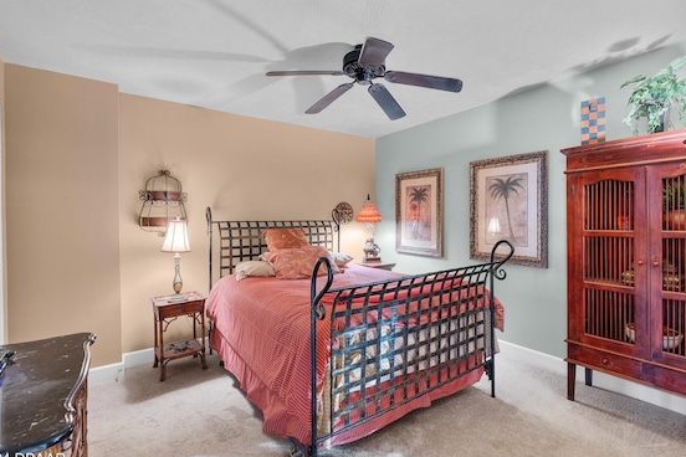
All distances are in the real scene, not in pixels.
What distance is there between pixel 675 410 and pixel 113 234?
4.92m

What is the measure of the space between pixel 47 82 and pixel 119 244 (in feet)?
5.00

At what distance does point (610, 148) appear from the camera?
7.69 ft

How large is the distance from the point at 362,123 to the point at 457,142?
128cm

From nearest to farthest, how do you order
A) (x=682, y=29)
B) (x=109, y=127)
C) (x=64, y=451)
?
(x=64, y=451) < (x=682, y=29) < (x=109, y=127)

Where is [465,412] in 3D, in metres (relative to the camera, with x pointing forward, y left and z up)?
(2.60, -0.94, -1.40)

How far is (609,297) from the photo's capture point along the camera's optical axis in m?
2.51

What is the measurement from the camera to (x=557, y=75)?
9.63 ft

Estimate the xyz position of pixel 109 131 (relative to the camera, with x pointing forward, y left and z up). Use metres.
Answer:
(3.33, 2.19, 0.93)

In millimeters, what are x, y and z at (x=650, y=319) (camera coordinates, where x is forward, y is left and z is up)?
(2233, -2100, -621)

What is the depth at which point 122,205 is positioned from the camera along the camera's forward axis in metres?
3.55

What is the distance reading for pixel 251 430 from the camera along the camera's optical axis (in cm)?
247

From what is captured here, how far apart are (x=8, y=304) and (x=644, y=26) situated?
17.1ft

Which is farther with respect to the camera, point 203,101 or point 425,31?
point 203,101

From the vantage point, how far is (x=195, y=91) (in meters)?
3.45

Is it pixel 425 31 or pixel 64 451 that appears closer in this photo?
pixel 64 451

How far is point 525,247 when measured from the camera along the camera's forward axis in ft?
11.2

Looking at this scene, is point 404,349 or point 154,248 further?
point 154,248

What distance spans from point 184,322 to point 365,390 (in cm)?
259

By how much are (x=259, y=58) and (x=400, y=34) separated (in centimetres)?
114

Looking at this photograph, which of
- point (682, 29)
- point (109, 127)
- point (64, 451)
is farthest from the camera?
point (109, 127)

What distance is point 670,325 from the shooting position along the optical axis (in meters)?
2.21

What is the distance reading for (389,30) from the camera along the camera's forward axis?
2275 millimetres
